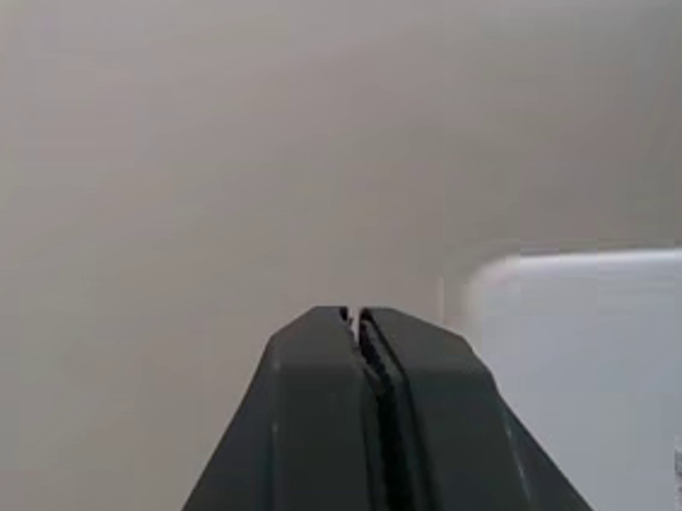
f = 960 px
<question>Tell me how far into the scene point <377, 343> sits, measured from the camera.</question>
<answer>I'd estimate 8.6 centimetres.</answer>
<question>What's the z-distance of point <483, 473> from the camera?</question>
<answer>It's roughly 6.9 centimetres from the lens.</answer>
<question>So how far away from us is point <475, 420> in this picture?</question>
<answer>About 7.3 centimetres.</answer>
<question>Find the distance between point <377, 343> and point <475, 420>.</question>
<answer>They're about 1.5 centimetres apart.</answer>
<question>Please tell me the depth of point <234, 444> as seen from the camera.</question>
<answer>7.4 centimetres, roughly.</answer>
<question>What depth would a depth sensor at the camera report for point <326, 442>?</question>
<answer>Its depth is about 7.0 centimetres.</answer>
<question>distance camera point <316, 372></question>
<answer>Its depth is about 7.8 centimetres.</answer>
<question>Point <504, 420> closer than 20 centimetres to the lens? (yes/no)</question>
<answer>yes</answer>
